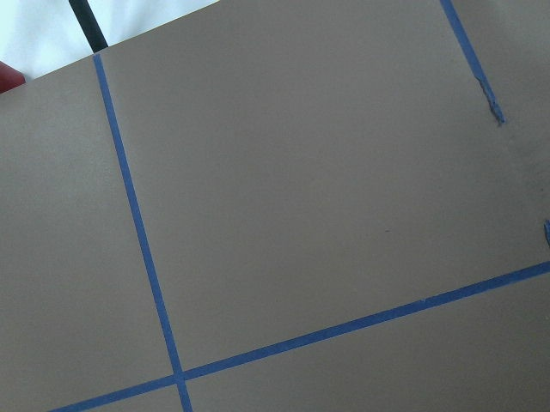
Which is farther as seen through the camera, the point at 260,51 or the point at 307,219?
the point at 260,51

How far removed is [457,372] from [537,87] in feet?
0.975

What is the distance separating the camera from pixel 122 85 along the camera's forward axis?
48.9 centimetres

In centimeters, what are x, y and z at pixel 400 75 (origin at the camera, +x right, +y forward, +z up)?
(13.5, 43.1, 14.4)

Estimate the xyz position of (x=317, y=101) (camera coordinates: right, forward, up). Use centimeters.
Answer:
(4.7, 44.4, 11.9)

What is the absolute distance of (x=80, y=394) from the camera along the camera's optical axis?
1.472 feet

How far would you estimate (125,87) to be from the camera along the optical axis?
488 millimetres

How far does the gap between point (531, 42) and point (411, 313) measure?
0.307m

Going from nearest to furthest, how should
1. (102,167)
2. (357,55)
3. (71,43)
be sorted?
(357,55) < (102,167) < (71,43)

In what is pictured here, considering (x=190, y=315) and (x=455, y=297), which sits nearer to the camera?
(x=455, y=297)

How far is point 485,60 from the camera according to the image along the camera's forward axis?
1.369ft

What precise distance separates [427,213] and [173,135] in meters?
0.296

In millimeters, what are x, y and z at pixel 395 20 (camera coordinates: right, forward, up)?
(132, 440, 208)

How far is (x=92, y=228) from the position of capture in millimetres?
472

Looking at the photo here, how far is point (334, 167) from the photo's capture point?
43.1 cm

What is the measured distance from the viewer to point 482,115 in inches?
16.19

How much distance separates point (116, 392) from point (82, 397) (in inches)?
1.64

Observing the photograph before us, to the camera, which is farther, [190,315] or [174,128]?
[174,128]

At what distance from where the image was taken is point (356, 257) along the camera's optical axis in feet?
1.364

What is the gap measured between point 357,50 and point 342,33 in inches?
1.05

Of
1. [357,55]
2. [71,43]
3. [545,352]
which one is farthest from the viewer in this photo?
[71,43]

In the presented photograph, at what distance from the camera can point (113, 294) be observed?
0.456 meters

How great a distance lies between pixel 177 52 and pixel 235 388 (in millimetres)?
390
